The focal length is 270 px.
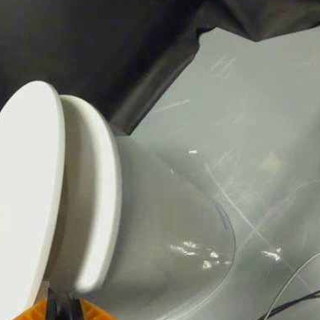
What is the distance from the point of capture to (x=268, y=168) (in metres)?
0.671

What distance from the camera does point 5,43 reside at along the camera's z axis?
547 mm

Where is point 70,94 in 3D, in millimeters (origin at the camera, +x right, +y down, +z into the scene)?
(-257, -234, 756)

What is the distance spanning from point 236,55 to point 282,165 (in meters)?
0.507

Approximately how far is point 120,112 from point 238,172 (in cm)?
46.2

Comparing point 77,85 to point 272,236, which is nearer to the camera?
point 272,236

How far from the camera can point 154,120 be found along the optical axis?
986mm

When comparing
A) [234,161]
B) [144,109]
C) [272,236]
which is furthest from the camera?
[144,109]

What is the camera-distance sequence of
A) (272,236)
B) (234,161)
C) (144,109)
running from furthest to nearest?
(144,109), (234,161), (272,236)

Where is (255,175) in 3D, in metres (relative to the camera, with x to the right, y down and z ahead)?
(0.262, 0.038, 0.682)

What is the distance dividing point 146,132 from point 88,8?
1.742ft

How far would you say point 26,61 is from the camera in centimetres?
61.5

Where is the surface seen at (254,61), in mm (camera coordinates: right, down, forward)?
(369, -395, 849)

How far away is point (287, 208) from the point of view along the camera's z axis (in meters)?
0.599

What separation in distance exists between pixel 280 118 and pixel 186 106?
345 mm

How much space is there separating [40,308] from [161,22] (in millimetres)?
981

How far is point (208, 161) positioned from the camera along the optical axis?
77.9 cm

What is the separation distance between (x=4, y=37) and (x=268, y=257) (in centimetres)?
88.8

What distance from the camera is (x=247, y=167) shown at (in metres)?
0.704

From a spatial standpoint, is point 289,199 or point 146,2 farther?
point 146,2

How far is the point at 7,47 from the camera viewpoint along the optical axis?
0.556 m

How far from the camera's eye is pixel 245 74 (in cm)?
84.3

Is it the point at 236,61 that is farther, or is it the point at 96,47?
the point at 236,61
